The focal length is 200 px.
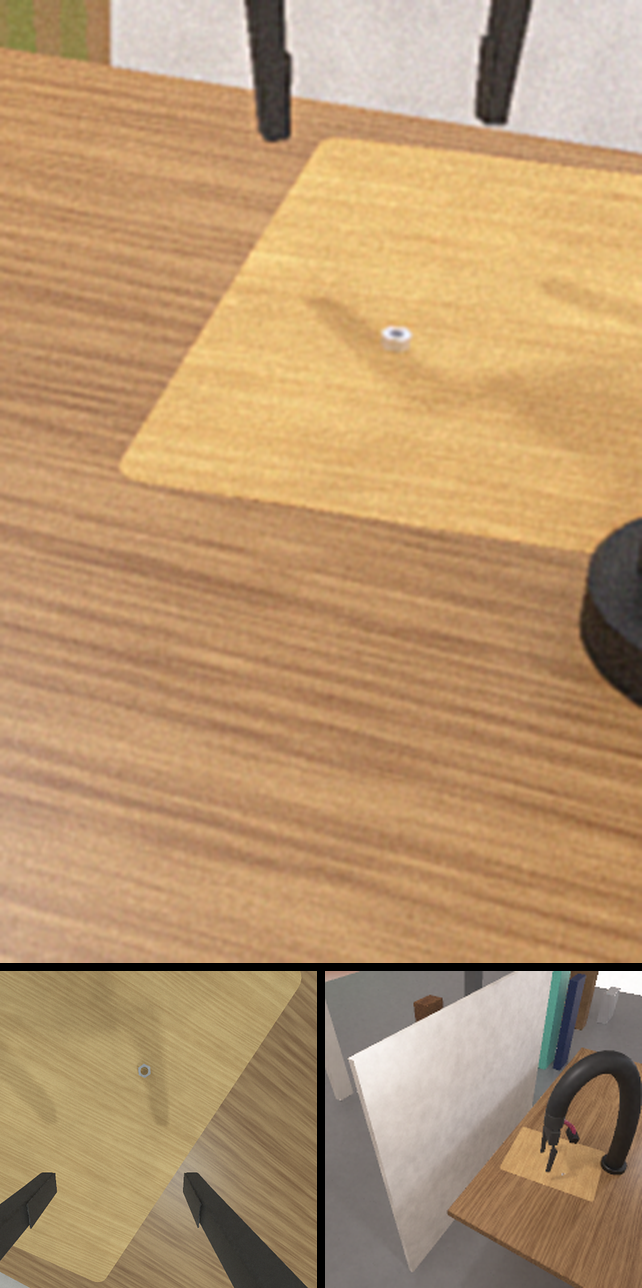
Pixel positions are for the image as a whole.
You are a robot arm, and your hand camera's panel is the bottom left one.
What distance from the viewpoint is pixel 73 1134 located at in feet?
0.58

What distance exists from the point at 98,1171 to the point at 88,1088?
0.08 metres

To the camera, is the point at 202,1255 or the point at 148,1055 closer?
the point at 148,1055

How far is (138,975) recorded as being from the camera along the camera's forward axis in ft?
0.50

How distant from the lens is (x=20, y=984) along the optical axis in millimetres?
145

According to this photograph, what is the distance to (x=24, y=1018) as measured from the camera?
151 millimetres

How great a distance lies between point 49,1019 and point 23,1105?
74mm

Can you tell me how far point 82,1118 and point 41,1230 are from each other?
0.12 meters

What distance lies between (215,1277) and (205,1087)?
0.658 ft

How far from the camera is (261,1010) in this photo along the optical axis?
0.17 meters

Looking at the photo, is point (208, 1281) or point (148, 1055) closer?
point (148, 1055)

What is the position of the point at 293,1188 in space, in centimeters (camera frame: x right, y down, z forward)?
(12.7, 5.6, 20.6)

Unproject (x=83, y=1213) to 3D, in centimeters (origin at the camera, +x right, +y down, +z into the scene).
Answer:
(-7.4, 8.3, 19.5)

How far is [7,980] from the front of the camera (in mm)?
144

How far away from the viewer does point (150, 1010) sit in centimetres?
15.8

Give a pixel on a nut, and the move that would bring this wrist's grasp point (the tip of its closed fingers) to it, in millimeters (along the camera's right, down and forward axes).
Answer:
[144,1066], offset (13, -84, 36)

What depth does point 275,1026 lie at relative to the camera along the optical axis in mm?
170
